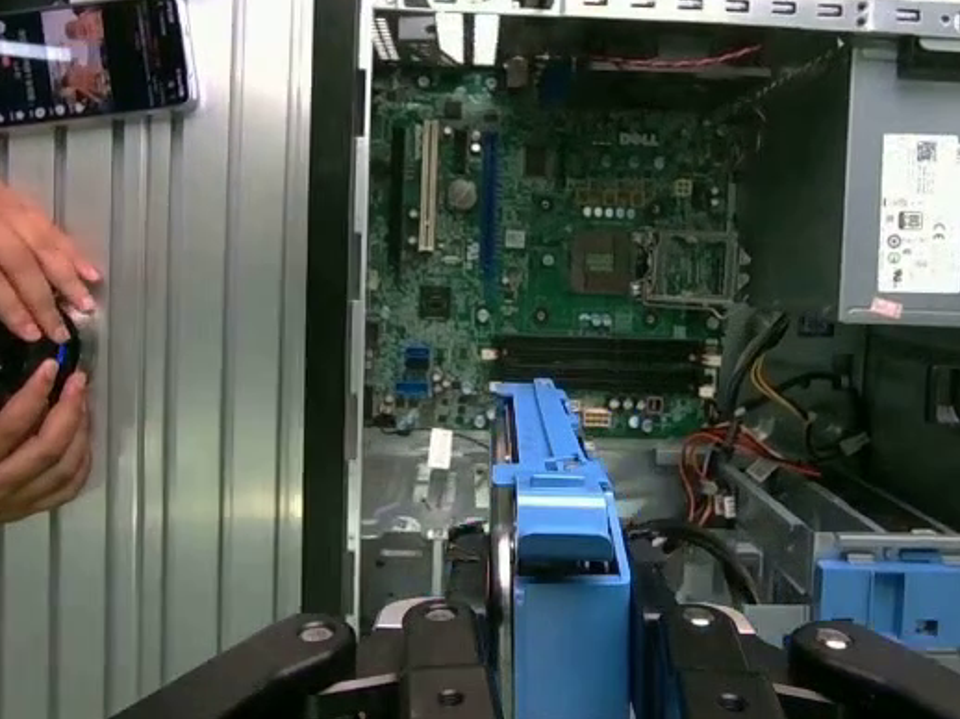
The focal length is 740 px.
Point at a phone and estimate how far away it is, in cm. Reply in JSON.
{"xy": [73, 58], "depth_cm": 48.7}
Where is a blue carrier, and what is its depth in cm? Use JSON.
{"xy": [558, 512], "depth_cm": 13.8}
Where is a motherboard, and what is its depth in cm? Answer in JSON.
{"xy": [564, 245], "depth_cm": 49.5}
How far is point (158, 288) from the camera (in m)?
0.51
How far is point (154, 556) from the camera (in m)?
0.52
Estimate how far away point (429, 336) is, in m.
0.49
